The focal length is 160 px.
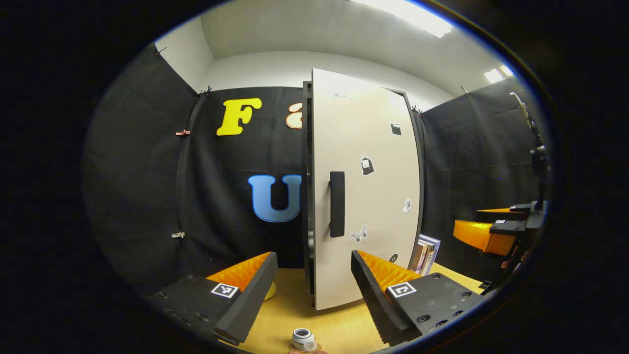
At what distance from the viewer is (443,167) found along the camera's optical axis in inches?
35.10

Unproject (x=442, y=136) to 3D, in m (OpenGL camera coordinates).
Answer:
(1.025, 0.383, -0.883)

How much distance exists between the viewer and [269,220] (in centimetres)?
82.7

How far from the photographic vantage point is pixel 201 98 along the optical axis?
31.71 inches

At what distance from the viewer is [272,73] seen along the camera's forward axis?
93.7 centimetres

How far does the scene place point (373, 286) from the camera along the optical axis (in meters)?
0.074

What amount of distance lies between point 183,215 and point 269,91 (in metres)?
1.088

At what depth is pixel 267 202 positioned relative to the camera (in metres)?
0.834

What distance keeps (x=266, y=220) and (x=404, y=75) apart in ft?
6.512

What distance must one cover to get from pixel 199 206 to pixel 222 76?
3.791ft

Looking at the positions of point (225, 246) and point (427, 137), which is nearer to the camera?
point (225, 246)

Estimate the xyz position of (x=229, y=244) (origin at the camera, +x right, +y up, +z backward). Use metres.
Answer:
(-0.507, -0.447, -0.780)

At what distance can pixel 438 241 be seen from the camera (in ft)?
1.627

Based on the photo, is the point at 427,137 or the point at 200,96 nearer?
the point at 200,96

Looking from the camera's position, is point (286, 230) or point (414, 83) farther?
point (414, 83)

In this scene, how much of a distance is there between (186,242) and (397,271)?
1.092 metres

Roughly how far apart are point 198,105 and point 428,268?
5.956 ft

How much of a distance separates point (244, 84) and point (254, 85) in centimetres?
8.8

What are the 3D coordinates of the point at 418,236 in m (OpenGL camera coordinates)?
(0.338, -0.206, -0.389)

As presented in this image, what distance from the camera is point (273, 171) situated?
0.857 metres

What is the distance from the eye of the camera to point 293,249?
82.6cm
